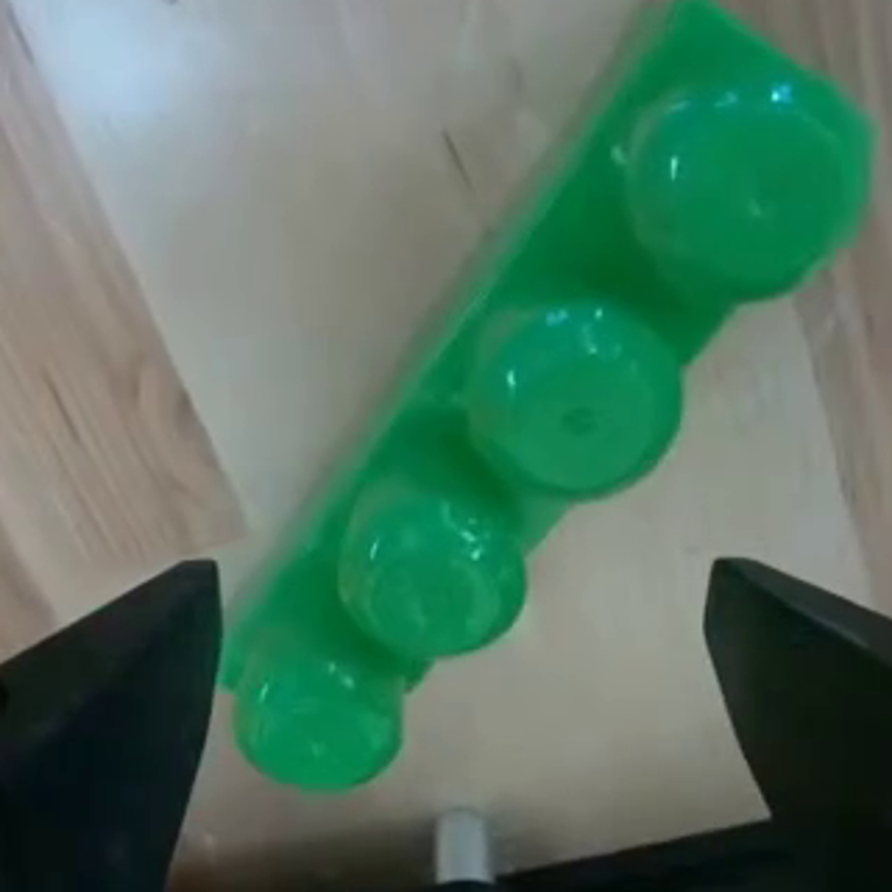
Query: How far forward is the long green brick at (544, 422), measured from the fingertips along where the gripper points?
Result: 0.4 in
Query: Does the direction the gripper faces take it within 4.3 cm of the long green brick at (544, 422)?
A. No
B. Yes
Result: B
